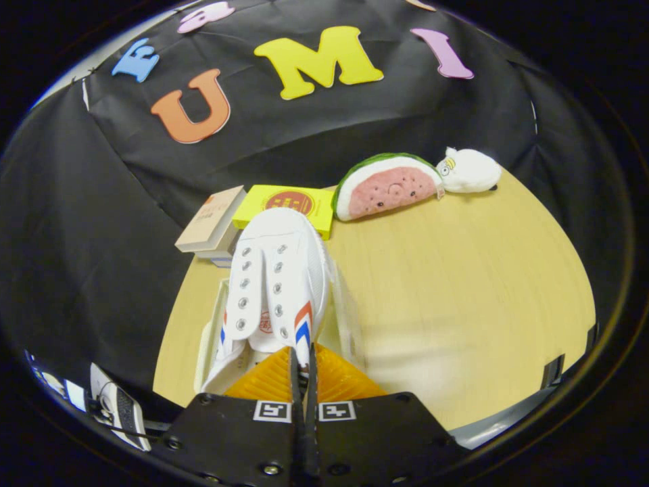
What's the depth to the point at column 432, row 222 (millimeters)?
488 mm
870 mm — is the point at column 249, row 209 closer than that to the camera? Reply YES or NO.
YES
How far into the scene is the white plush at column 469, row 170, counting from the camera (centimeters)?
44 cm
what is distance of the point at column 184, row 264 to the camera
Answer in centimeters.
92 cm
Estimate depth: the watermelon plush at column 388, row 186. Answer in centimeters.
49 cm
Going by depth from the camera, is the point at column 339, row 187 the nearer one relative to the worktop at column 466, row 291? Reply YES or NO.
NO
